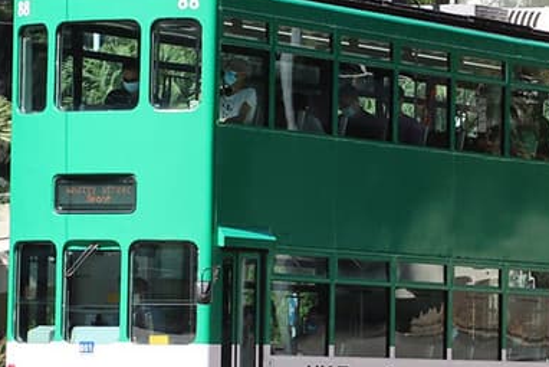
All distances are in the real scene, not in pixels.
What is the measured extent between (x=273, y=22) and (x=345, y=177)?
1.58 metres

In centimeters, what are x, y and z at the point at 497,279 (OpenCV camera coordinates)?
(212, 91, 2036)

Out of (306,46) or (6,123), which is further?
(6,123)

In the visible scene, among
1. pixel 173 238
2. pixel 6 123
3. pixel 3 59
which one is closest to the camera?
pixel 173 238

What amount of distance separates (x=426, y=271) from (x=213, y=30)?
11.0ft

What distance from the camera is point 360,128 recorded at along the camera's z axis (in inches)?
750

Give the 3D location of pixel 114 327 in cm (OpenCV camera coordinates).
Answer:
(-132, 119, 1777)

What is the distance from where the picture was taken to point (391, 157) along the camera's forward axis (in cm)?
1937

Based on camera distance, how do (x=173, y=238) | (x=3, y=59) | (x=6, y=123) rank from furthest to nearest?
1. (x=3, y=59)
2. (x=6, y=123)
3. (x=173, y=238)

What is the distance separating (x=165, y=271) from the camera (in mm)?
17697

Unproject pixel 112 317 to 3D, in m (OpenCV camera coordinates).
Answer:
(-1.34, 1.11, 17.81)

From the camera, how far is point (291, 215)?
60.5ft

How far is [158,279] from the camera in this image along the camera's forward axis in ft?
58.1

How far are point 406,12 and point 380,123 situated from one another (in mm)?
1051

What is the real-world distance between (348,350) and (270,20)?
2987mm

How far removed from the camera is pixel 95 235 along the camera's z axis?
1784 centimetres

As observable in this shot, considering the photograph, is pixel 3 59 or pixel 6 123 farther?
pixel 3 59

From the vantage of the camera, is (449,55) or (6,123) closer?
(449,55)

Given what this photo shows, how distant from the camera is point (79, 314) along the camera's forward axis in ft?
58.9

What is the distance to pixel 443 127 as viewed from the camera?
782 inches

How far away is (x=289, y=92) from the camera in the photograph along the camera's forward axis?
60.5 feet

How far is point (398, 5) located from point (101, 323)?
13.5 feet

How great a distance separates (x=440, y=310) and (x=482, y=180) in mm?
1353
